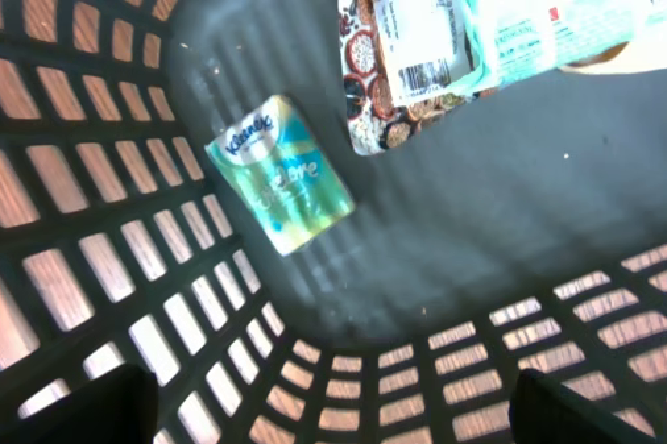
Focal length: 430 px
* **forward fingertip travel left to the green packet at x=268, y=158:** 6 inches.
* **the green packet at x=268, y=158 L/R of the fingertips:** Left.
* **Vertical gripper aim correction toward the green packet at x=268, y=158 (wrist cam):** Up.
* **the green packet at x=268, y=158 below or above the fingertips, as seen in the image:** Above.
